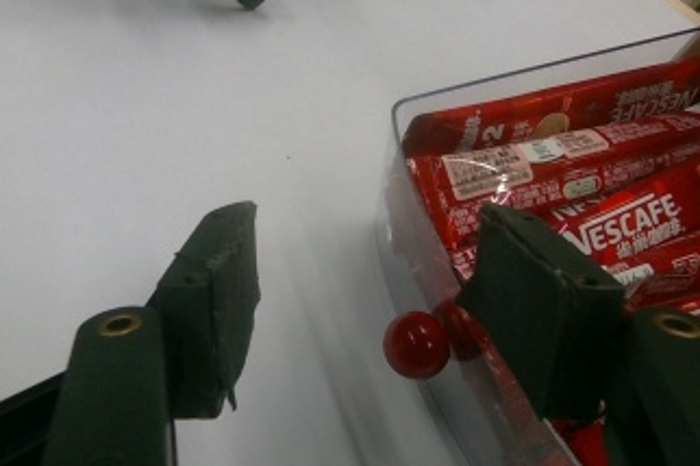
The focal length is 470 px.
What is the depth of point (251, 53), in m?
0.237
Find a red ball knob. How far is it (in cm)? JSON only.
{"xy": [414, 345], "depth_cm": 11.8}
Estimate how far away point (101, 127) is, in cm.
18.9
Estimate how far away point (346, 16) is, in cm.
27.8
